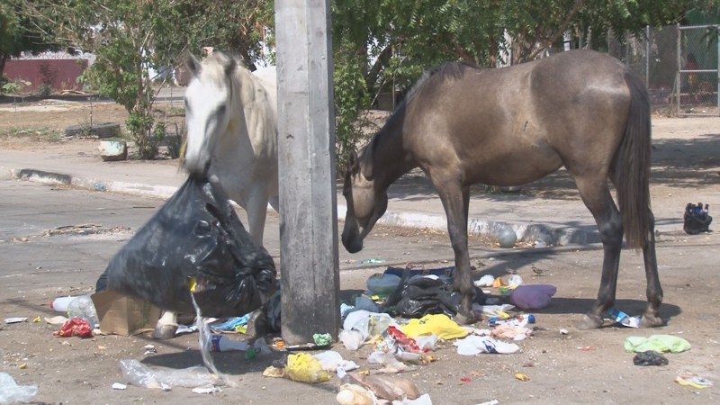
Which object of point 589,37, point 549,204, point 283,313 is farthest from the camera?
point 589,37

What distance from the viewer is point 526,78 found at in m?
6.96

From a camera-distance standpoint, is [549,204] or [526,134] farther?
[549,204]

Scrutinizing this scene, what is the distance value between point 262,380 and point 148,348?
115 centimetres

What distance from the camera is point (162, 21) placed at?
63.5ft

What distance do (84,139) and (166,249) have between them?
21509 millimetres

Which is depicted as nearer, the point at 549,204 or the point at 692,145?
the point at 549,204

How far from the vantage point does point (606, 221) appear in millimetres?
6773

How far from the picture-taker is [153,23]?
1931 centimetres

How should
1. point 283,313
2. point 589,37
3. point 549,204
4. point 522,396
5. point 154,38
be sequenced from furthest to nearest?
point 154,38, point 589,37, point 549,204, point 283,313, point 522,396

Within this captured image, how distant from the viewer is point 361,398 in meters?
5.31

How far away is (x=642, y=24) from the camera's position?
15047 millimetres

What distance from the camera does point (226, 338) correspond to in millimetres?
6719

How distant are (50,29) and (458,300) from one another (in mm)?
15874

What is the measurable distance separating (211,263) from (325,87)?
141cm

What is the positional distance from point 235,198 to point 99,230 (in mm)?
5294

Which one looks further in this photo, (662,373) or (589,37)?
(589,37)

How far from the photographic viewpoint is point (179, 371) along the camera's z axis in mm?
6020

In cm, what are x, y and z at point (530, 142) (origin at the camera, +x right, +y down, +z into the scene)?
(117, -41, 691)

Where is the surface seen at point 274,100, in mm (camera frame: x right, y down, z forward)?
(-652, -783, 7727)

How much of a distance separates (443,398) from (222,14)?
1612cm

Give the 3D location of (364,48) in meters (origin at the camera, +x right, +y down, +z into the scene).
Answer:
(0.07, -2.27, 14.85)

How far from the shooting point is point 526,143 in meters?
6.93
